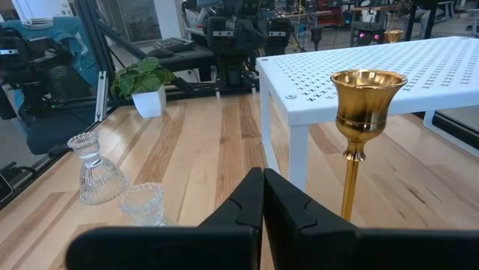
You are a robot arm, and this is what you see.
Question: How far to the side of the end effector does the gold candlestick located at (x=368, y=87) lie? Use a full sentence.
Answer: With respect to the gripper tips, the lateral displacement of the gold candlestick located at (x=368, y=87) is 49 mm to the right.

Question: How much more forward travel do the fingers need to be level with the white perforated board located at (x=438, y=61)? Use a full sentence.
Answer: The approach depth from the fingertips to the white perforated board is about 188 mm.

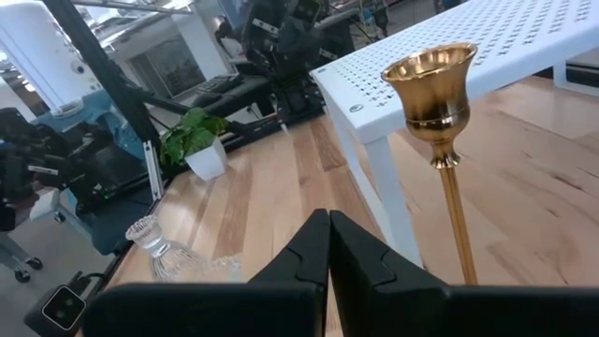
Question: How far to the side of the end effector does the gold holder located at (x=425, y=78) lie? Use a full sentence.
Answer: With respect to the gripper tips, the lateral displacement of the gold holder is 34 mm to the right.

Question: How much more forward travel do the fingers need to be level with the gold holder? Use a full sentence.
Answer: The approach depth from the fingertips to the gold holder is about 19 mm.

